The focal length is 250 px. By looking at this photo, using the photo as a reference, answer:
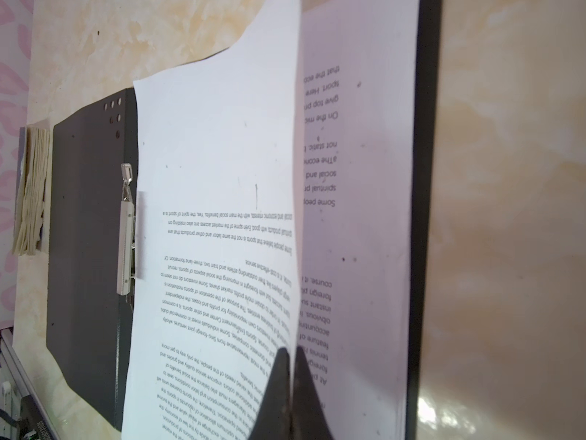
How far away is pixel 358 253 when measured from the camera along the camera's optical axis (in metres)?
0.11

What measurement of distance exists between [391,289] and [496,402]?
5.1 cm

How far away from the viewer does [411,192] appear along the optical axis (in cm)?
10.5

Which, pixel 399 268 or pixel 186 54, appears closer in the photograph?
pixel 399 268

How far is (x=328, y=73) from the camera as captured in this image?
4.82 inches

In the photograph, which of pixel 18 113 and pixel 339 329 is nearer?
pixel 339 329

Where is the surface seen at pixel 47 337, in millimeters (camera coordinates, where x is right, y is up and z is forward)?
(-362, -162, 354)

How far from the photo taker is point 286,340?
0.13 metres

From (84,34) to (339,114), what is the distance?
377 mm

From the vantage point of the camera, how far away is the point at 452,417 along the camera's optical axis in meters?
0.10

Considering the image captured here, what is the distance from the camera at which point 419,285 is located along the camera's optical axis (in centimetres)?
10.6

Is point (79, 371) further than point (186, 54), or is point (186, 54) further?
point (79, 371)

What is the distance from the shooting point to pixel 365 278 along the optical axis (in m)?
0.11

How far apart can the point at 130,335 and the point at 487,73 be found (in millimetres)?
298

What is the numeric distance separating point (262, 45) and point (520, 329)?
176 mm

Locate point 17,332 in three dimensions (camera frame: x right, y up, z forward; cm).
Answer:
(-51.2, -19.5, 44.6)

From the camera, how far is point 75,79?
1.032ft
